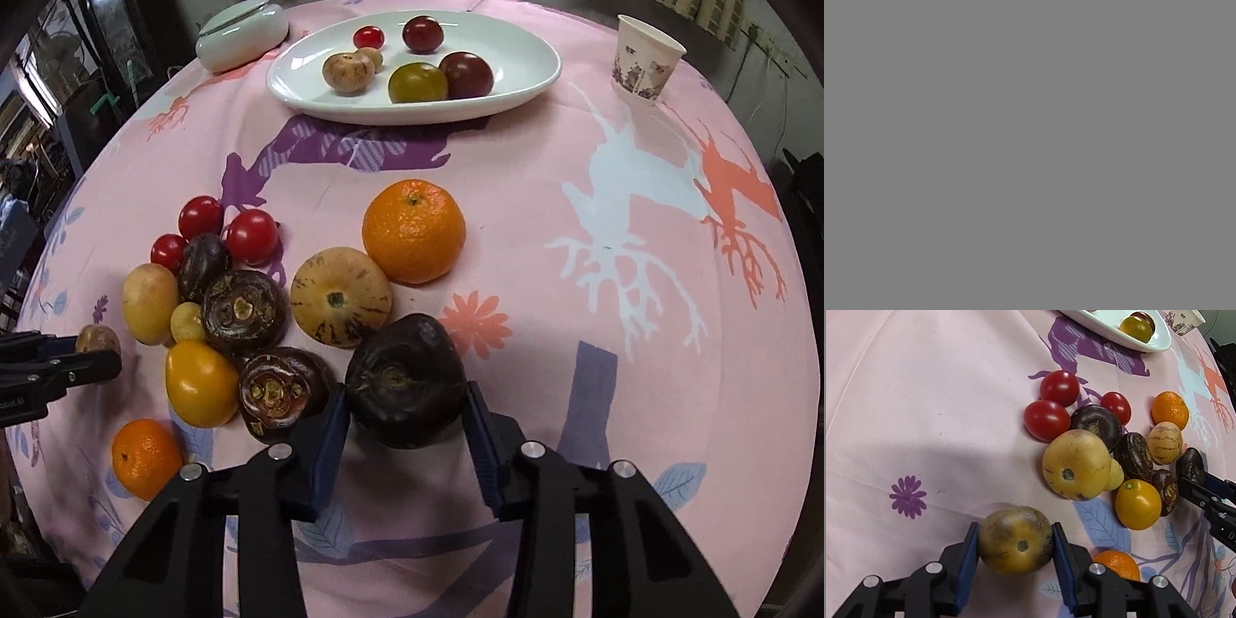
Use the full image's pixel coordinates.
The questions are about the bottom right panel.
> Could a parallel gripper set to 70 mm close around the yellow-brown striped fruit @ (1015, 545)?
yes
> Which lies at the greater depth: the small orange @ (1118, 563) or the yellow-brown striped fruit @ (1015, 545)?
small orange
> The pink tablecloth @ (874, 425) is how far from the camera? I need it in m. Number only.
0.128
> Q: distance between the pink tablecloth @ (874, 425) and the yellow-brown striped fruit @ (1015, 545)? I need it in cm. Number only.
12.4
